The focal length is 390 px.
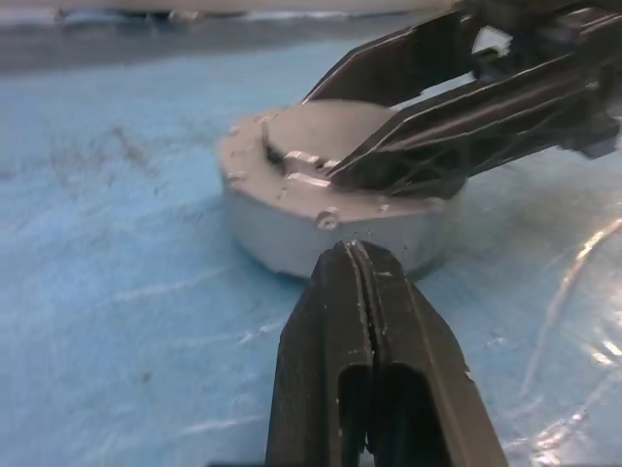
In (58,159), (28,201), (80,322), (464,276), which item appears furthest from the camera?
(58,159)

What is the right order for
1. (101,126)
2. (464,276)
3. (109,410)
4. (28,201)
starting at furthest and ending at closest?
1. (101,126)
2. (28,201)
3. (464,276)
4. (109,410)

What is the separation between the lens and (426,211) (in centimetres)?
12.2

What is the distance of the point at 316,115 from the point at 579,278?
0.403ft

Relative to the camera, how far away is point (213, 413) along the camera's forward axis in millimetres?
99

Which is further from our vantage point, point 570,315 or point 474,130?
point 570,315

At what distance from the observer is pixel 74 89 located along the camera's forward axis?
0.31m

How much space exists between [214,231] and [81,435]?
0.288 ft

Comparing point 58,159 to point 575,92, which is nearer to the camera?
point 575,92

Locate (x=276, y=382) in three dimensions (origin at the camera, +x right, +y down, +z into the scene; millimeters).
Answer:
(-5, 24, 61)

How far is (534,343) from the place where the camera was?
0.12 m

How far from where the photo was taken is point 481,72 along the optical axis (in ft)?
0.47

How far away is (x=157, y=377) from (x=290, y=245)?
0.06 metres

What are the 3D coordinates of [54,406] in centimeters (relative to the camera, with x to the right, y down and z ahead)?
(-6.6, 4.4, 9.7)

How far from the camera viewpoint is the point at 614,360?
4.74 inches

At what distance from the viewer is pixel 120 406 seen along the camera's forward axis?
0.10 metres

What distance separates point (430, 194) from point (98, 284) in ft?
0.39

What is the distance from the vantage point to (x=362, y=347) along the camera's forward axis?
0.06 metres

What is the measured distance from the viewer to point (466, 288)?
143mm

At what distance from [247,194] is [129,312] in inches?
2.14

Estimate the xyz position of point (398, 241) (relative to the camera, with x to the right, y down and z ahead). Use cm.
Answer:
(2.9, 0.2, 12.7)

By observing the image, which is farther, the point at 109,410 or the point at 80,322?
the point at 80,322

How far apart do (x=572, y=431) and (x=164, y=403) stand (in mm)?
110
